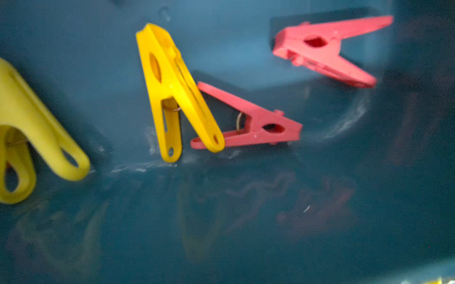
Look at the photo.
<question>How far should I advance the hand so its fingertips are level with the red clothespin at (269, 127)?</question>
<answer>0.6 inches.</answer>
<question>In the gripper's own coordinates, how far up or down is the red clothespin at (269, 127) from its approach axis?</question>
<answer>2.2 inches up.</answer>
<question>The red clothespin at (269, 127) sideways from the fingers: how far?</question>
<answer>0.9 inches right.</answer>
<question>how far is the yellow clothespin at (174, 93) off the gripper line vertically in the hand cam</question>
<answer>2.9 inches up.</answer>
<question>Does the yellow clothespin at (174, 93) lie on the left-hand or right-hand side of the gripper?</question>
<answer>Left.</answer>
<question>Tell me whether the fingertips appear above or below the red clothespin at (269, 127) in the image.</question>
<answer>Below.</answer>
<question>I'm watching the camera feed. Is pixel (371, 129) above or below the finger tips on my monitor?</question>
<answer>Above.</answer>
